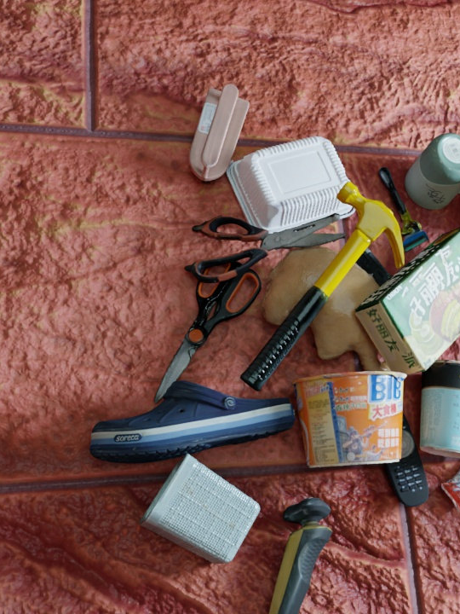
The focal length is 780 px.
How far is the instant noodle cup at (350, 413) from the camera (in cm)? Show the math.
Edge pixels: (296, 411), (403, 411)
True size ≈ 13.7 cm
Size in pixels = 403 − 296 = 107 px
Depth = focal length × true size / size in pixels = 780 × 13.7 / 107 = 99.9 cm
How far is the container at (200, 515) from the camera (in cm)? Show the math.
Edge pixels: (161, 486), (243, 540)
True size ≈ 11.7 cm
Size in pixels = √((243 − 161)² + (540 − 486)²) = 98 px
Depth = focal length × true size / size in pixels = 780 × 11.7 / 98 = 93.1 cm
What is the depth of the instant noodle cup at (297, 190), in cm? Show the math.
Edge pixels: (236, 196), (346, 173)
True size ≈ 16.5 cm
Size in pixels = √((346 − 236)² + (196 − 173)²) = 112 px
Depth = focal length × true size / size in pixels = 780 × 16.5 / 112 = 114.9 cm
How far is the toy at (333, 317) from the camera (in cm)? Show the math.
Edge pixels: (267, 284), (385, 365)
True size ≈ 20.1 cm
Size in pixels = √((385 − 267)² + (365 − 284)²) = 143 px
Depth = focal length × true size / size in pixels = 780 × 20.1 / 143 = 109.6 cm
